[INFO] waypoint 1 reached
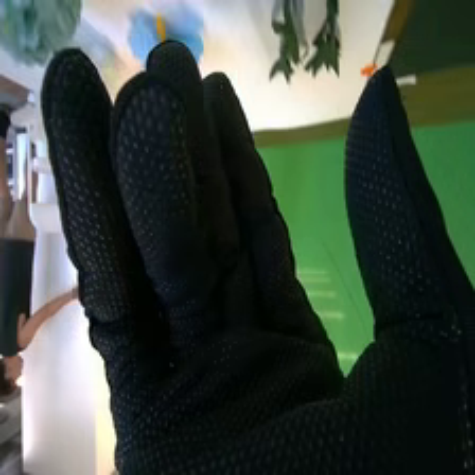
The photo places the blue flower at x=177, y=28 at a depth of 166 millimetres.
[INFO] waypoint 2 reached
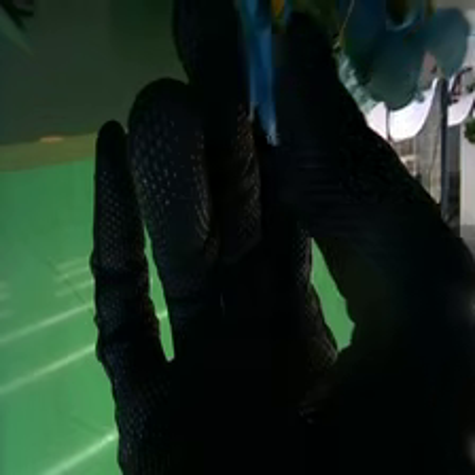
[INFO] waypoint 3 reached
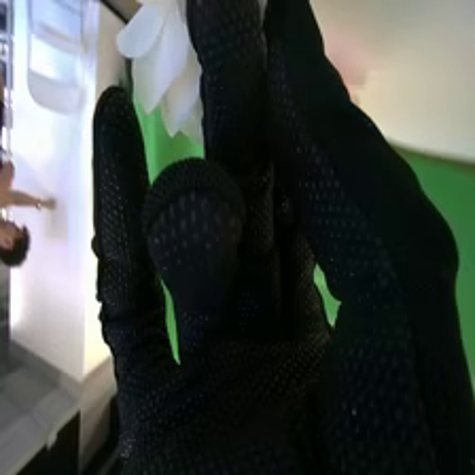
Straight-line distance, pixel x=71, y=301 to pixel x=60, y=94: 1069 millimetres.
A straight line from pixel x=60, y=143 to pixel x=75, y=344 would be 1077 millimetres long.
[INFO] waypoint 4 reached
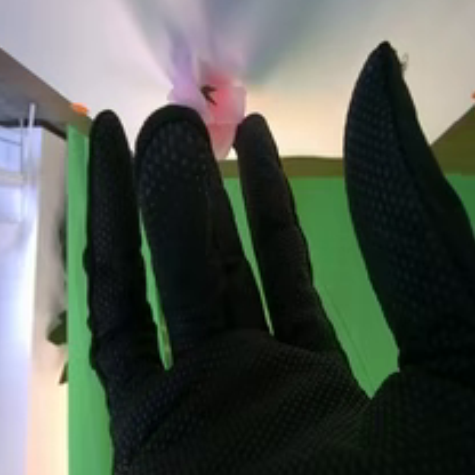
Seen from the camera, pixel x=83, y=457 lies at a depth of 693 millimetres.
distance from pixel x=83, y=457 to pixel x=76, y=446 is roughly 26 millimetres
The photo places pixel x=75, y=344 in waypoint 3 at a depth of 2300 millimetres.
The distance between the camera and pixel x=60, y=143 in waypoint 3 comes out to 2158 millimetres.
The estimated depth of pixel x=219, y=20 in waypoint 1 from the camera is 163 millimetres.
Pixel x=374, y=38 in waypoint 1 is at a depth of 182 millimetres.
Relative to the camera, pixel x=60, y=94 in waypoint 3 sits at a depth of 2055 millimetres.
